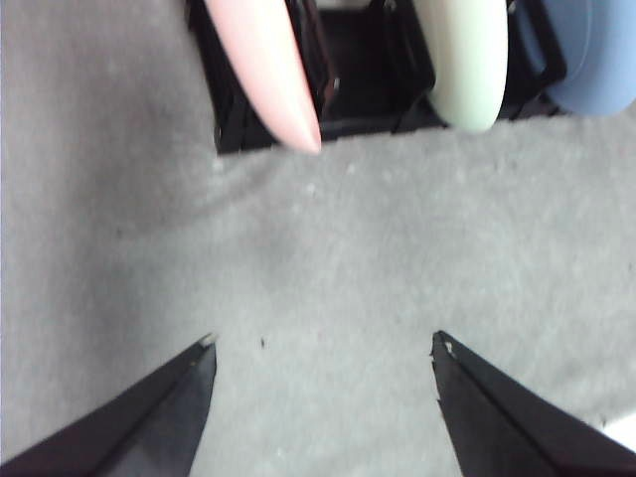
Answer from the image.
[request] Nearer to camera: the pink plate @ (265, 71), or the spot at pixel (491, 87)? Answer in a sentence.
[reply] Of the pink plate @ (265, 71) and the spot at pixel (491, 87), nearest the camera position is the pink plate @ (265, 71).
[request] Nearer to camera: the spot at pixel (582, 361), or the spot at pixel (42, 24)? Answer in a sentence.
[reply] Of the spot at pixel (582, 361) and the spot at pixel (42, 24), nearest the camera position is the spot at pixel (42, 24).
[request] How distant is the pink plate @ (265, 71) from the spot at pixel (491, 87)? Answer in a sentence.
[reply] The segment joining the spot at pixel (491, 87) and the pink plate @ (265, 71) has a length of 14.9 cm.
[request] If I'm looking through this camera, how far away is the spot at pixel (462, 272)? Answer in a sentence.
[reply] The spot at pixel (462, 272) lies at roughly 39.7 cm from the camera.
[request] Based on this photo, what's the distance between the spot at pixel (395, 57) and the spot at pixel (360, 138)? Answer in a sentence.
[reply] The spot at pixel (395, 57) and the spot at pixel (360, 138) sit about 7.6 cm from each other.
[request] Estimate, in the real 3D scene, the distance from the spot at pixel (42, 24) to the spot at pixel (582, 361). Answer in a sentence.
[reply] The distance of the spot at pixel (42, 24) from the spot at pixel (582, 361) is about 52.5 cm.
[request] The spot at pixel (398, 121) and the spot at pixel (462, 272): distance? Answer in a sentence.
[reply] From the spot at pixel (398, 121) to the spot at pixel (462, 272) it is 14.3 cm.
